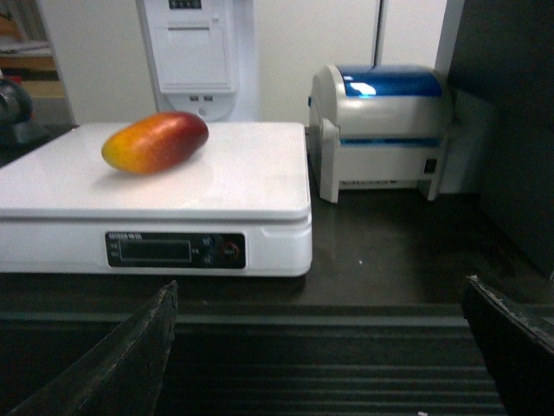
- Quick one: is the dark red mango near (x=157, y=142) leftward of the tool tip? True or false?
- True.
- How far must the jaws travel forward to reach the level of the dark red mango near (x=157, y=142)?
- 26.9 cm.
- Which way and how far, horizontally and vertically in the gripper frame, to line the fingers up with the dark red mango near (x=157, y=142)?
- 14.2 cm to the left, 4.4 cm down.
